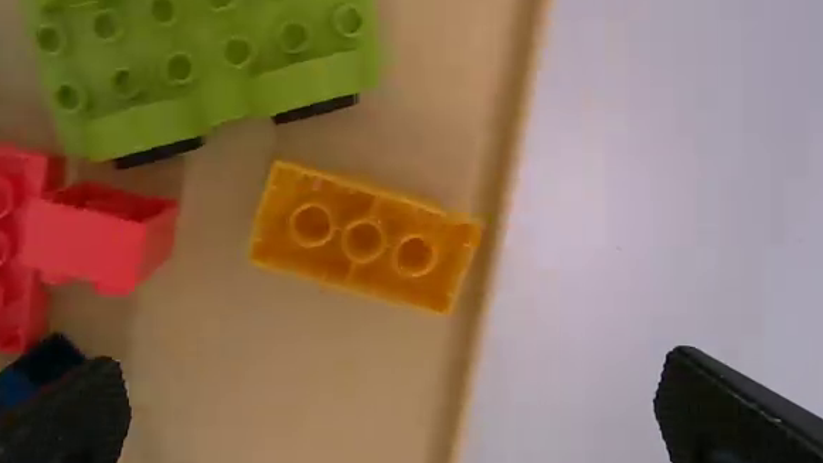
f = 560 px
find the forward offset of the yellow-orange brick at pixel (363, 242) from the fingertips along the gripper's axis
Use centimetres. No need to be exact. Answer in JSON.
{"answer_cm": 8}
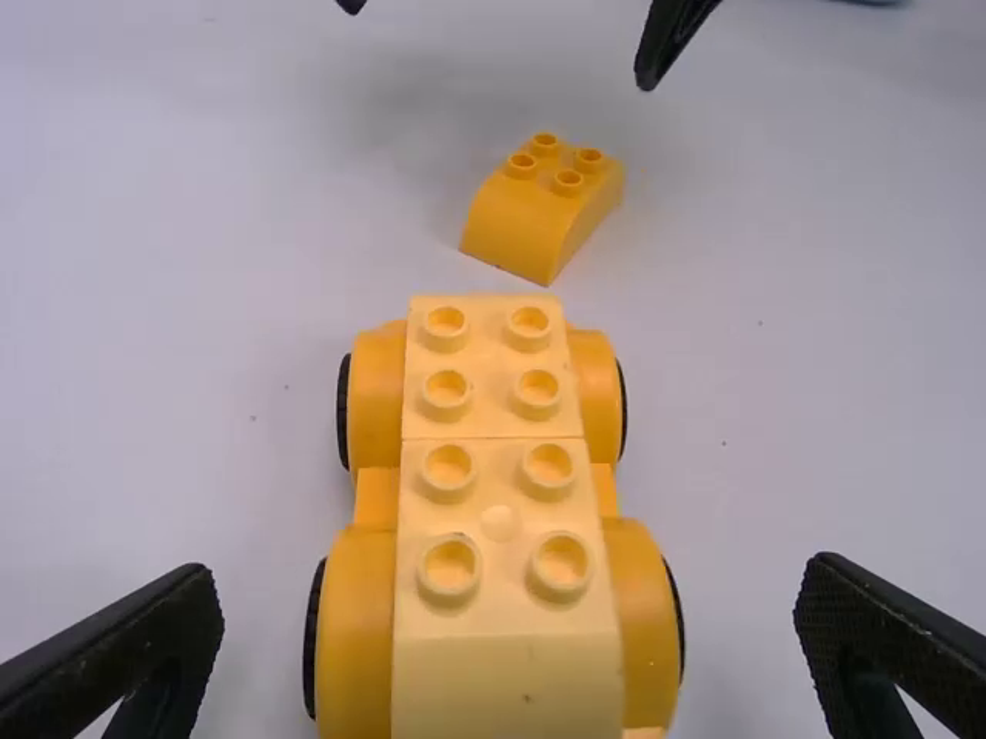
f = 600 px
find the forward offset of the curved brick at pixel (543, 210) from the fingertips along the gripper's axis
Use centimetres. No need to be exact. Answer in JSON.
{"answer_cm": 11}
